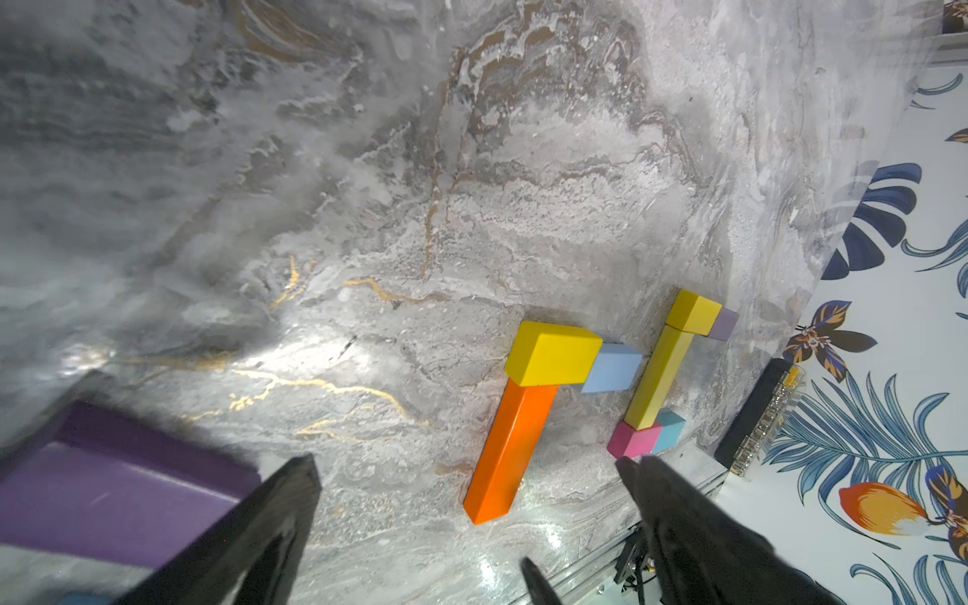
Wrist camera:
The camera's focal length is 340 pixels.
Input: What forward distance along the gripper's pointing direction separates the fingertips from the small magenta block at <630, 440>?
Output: 14.3 centimeters.
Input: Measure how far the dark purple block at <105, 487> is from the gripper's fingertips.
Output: 10.2 centimeters.
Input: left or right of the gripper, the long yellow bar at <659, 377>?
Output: Right.
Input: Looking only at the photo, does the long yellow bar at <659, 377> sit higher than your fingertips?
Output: Yes.
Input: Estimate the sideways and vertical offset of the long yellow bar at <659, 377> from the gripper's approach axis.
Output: 15.5 centimeters to the right / 10.4 centimeters down.
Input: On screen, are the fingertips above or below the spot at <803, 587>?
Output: Above.
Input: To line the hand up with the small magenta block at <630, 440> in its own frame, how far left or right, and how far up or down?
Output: 13.4 centimeters to the right / 15.5 centimeters down.
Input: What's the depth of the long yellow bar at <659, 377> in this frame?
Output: 28.6 centimeters.
